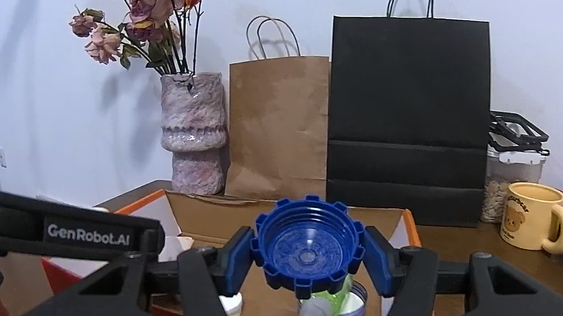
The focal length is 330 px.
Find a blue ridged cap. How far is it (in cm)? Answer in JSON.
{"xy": [306, 247], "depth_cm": 14.4}
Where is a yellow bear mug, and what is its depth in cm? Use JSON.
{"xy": [538, 221], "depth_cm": 37.0}
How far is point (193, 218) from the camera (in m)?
0.43
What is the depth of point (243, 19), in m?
0.64
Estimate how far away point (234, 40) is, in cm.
64.8
